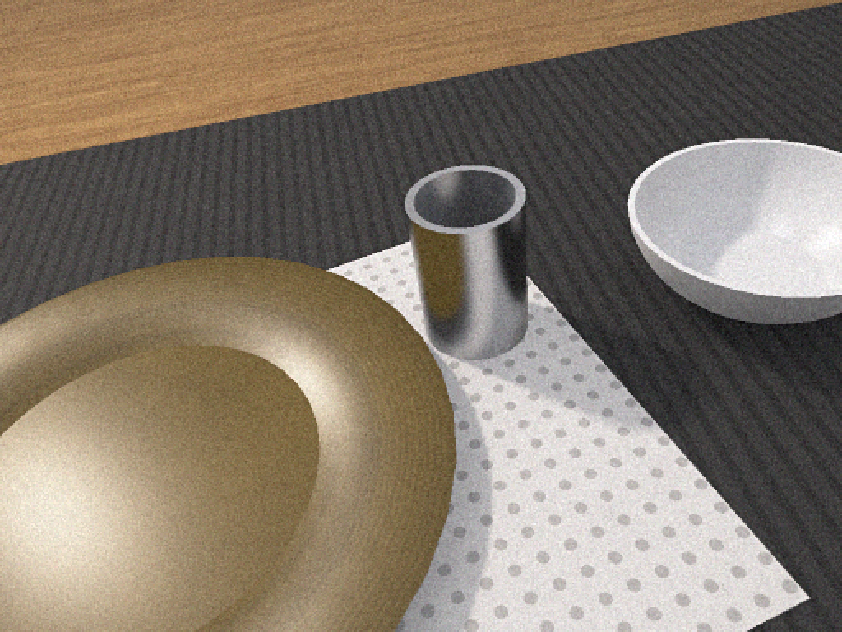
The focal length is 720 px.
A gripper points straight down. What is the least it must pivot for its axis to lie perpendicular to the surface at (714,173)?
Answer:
64°
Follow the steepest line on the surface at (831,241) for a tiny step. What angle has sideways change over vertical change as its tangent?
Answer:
49°
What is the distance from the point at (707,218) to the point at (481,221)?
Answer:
12.5 centimeters
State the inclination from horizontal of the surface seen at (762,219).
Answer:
37°
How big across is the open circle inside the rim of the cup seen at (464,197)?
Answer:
4.2 centimeters
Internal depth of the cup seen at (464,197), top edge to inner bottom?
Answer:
6.7 centimeters
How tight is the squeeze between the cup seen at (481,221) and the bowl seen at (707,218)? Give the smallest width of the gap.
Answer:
4.9 centimeters
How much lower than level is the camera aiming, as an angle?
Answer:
42°
